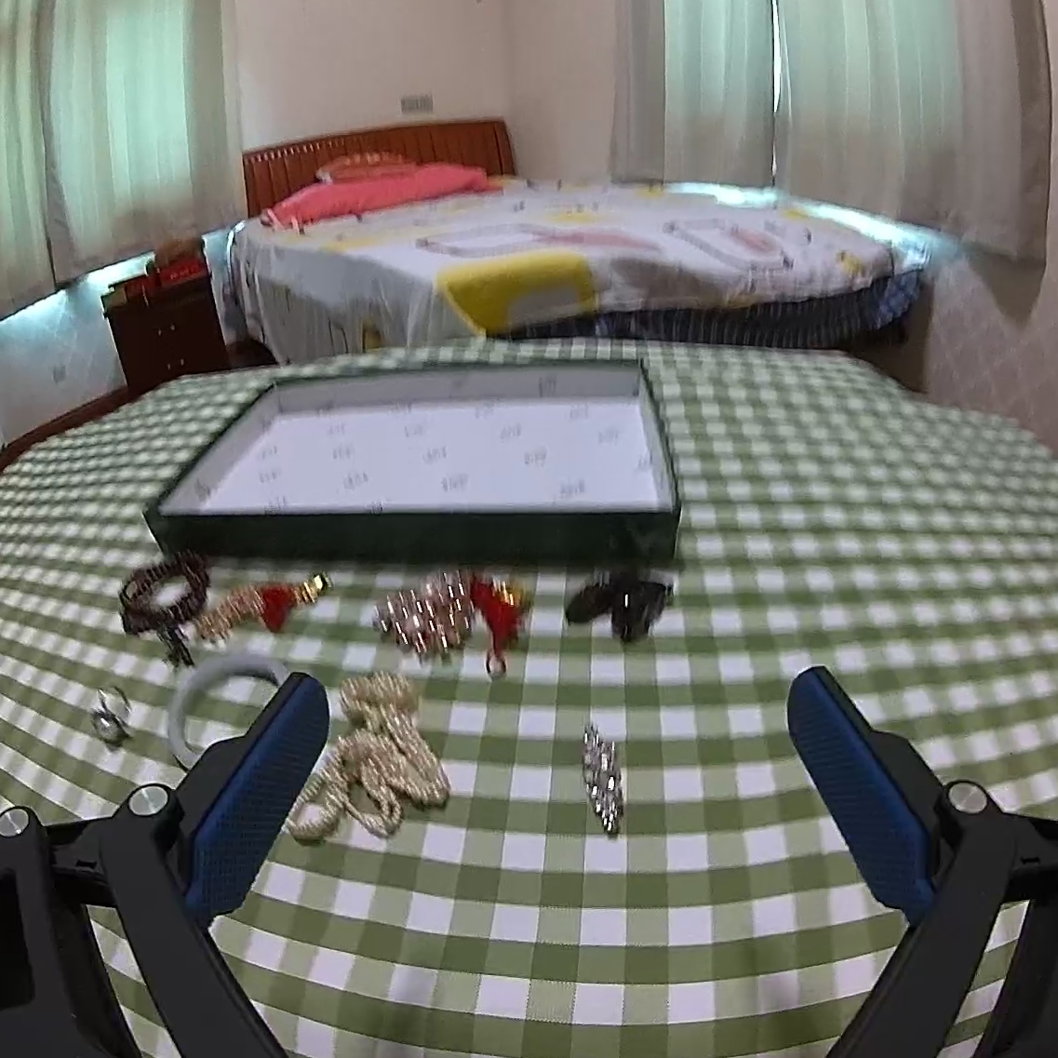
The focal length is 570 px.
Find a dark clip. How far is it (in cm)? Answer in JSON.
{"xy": [621, 603], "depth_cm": 26.1}
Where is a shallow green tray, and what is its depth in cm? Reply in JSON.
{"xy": [424, 523], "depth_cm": 29.1}
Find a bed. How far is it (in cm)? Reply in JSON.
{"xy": [573, 263], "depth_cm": 70.1}
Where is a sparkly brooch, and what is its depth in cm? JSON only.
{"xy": [603, 775], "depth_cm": 20.2}
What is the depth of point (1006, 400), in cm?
124.4
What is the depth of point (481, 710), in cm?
23.0
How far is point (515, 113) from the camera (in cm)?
243.4
